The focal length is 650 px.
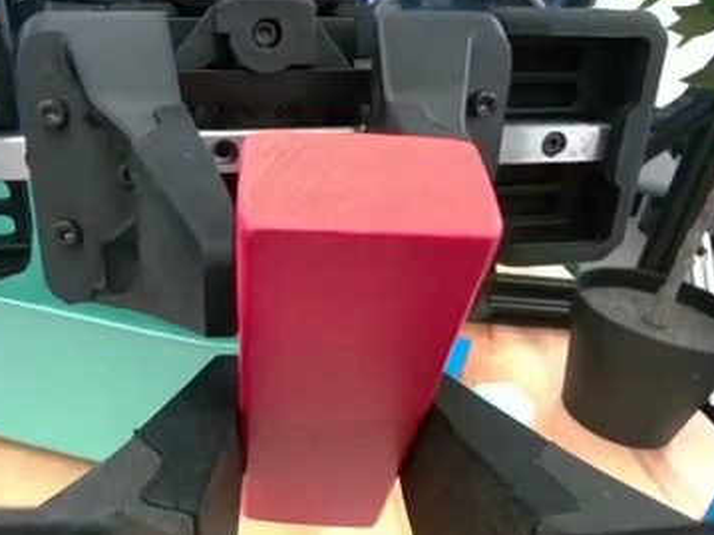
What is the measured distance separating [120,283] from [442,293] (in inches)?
4.09

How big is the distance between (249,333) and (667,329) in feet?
1.557

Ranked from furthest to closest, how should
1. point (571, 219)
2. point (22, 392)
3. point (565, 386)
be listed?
1. point (565, 386)
2. point (22, 392)
3. point (571, 219)

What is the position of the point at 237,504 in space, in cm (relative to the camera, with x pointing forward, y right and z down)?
(8.7, -1.7, 3.3)

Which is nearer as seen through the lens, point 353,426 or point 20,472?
point 353,426

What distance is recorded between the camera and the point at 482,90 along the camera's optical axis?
0.141 m

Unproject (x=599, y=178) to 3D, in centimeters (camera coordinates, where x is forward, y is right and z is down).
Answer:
(18.2, 6.3, -2.4)

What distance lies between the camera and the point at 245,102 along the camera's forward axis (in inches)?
6.24

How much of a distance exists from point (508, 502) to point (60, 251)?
121mm

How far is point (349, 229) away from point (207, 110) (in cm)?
10.6

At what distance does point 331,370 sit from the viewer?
79 mm

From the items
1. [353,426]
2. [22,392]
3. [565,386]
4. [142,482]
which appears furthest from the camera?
[565,386]

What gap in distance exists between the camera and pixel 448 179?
6.9 centimetres

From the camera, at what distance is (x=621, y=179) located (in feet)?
0.584

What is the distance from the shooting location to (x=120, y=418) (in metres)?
0.343

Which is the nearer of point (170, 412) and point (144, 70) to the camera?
point (170, 412)

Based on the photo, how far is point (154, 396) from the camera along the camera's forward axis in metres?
0.330

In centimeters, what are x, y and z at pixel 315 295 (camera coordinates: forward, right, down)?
(6.9, -0.5, 0.3)

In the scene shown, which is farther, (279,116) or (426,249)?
(279,116)

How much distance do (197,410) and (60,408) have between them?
1.016 ft

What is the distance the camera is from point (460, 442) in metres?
0.076

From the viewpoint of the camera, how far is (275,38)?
15.4cm
